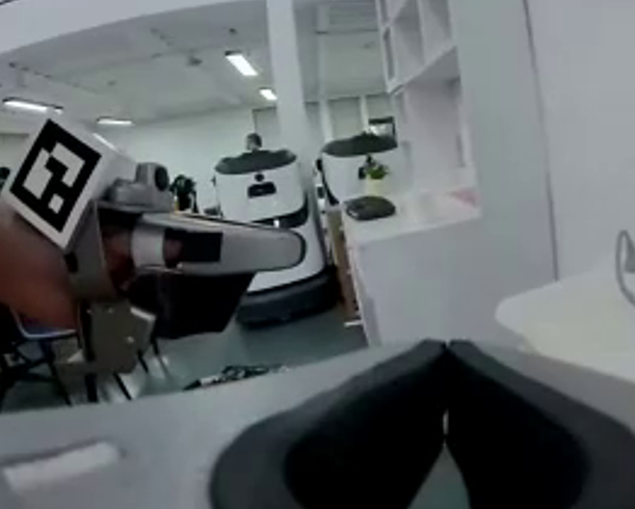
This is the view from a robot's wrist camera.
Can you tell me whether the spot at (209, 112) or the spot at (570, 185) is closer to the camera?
the spot at (570, 185)
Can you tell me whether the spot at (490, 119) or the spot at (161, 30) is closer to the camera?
the spot at (490, 119)
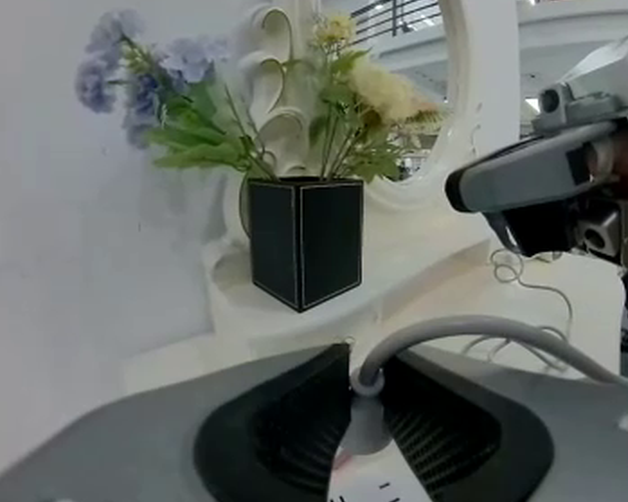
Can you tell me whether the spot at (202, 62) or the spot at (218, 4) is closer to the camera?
the spot at (202, 62)
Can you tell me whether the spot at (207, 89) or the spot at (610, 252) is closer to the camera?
the spot at (610, 252)
